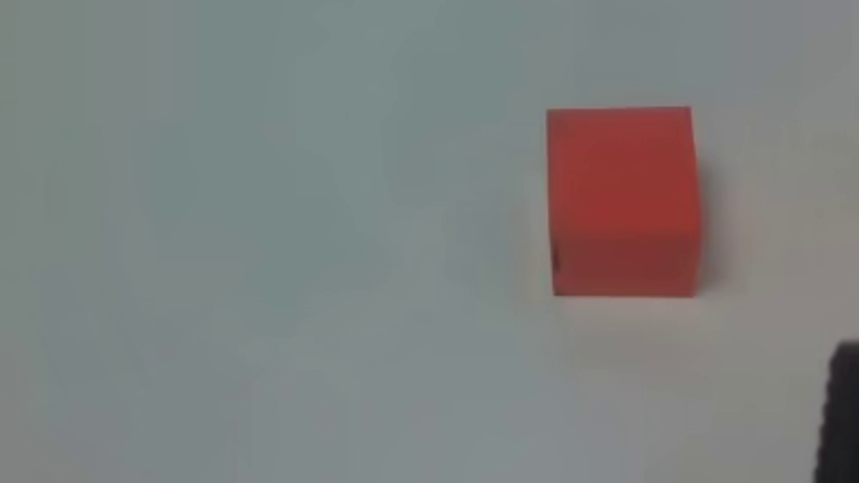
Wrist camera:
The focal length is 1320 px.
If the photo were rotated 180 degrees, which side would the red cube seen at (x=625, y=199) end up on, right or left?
Left
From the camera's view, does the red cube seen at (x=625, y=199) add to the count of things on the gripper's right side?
Yes
